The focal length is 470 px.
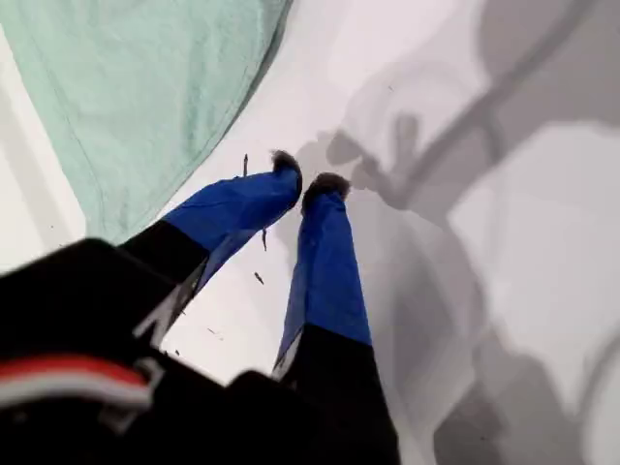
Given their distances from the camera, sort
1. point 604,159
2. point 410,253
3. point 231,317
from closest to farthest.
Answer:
point 604,159, point 410,253, point 231,317

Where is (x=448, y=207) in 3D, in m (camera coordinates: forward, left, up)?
(0.170, -0.050, 0.009)

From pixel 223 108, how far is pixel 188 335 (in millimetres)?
126

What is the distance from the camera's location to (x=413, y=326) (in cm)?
18.6

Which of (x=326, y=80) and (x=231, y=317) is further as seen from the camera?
(x=231, y=317)

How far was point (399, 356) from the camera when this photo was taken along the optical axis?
19.2cm

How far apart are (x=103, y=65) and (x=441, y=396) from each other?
0.23 metres

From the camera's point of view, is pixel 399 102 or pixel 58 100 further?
pixel 58 100

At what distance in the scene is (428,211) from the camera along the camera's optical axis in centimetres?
17.4

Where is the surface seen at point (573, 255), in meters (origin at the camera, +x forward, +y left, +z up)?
(0.152, -0.084, -0.007)

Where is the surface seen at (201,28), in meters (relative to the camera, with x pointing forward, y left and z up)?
(0.209, 0.046, 0.090)

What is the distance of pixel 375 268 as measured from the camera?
0.622ft

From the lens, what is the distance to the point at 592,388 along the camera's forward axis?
0.513 feet

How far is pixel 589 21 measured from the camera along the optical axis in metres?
0.14

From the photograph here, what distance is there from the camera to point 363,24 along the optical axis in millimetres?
174

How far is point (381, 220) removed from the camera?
0.604ft

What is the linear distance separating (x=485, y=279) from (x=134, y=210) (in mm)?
181

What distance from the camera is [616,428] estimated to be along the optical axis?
0.15 meters

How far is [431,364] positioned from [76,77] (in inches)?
9.25

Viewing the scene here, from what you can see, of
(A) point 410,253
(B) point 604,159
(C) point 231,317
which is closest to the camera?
(B) point 604,159

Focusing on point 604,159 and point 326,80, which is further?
point 326,80

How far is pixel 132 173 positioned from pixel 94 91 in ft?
0.16
